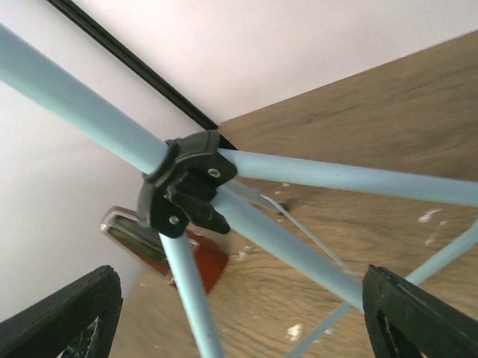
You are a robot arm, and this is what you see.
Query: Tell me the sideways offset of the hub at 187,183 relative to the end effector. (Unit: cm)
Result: Best guess: 2.7 cm left.
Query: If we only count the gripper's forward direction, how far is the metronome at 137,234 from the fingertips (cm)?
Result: 29.3 cm more.
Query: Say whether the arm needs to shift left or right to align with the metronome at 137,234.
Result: Going by the photo, left.
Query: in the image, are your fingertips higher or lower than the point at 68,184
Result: In the image, the fingertips appear lower than the point at 68,184.
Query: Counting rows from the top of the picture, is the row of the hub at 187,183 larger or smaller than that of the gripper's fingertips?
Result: The row number is smaller for the hub at 187,183.
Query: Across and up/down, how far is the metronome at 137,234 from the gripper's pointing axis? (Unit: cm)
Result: You'd move 15.9 cm left and 19.4 cm down.
